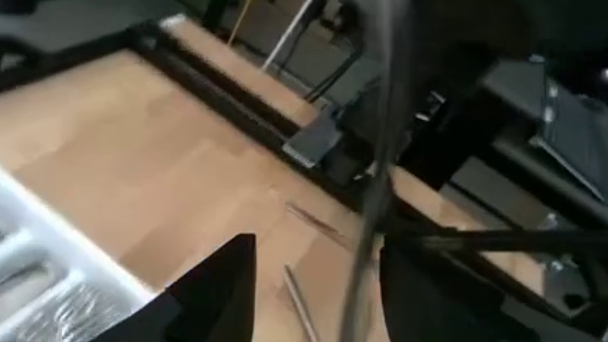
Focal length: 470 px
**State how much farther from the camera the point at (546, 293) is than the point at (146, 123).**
about 13.7 cm

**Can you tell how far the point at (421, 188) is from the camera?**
about 78.3 cm

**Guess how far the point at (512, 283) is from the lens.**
about 69.3 cm

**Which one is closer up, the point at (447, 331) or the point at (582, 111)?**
the point at (447, 331)

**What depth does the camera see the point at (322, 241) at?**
about 58.9 cm

